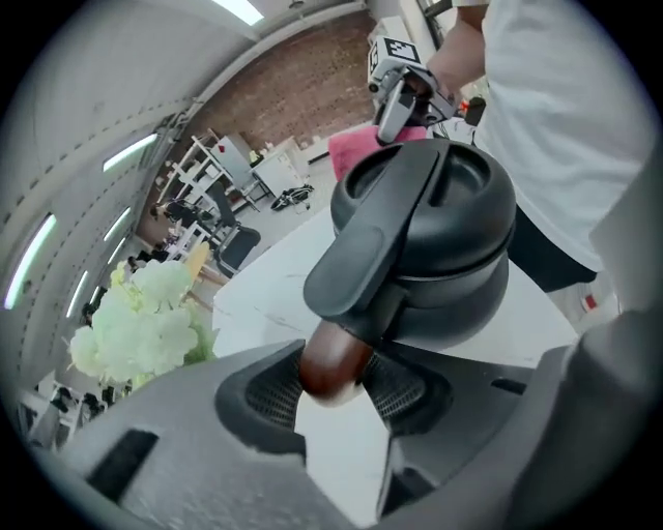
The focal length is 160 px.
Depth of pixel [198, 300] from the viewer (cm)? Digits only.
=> 103.8
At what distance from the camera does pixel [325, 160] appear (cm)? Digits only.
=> 303.1
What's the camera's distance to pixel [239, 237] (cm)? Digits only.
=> 124.1
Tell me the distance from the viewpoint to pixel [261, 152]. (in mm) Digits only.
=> 2514
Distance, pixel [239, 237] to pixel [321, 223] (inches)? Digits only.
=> 43.5
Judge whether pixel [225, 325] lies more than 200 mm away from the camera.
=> yep
